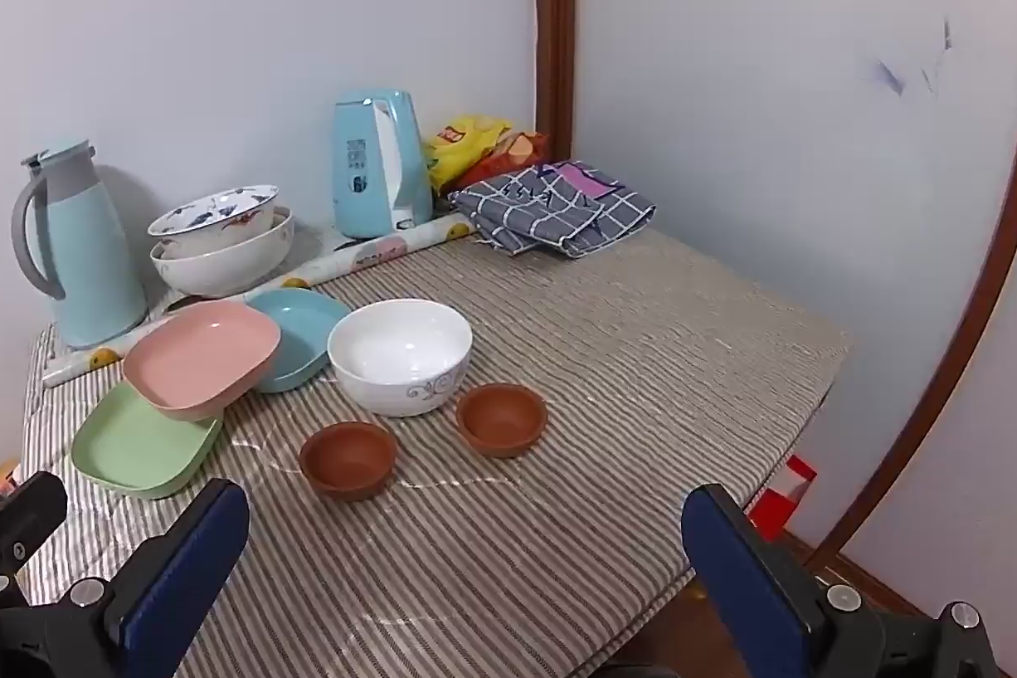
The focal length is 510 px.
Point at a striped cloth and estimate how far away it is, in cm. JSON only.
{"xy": [374, 643], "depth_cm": 26.9}
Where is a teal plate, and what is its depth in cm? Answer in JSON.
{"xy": [305, 314], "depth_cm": 54.1}
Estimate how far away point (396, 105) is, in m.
0.59
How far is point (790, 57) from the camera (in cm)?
56.1
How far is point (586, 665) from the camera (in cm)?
26.8
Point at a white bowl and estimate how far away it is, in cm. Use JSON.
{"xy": [397, 354], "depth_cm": 46.6}
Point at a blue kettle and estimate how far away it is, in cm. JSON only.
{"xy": [379, 171], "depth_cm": 65.3}
